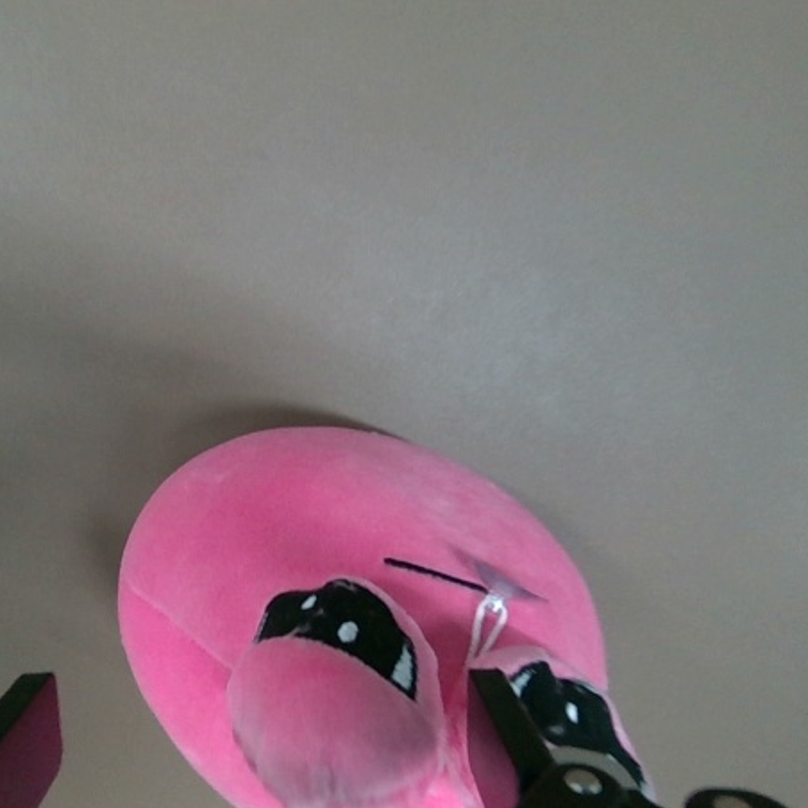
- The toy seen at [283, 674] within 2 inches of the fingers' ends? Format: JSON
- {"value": true}
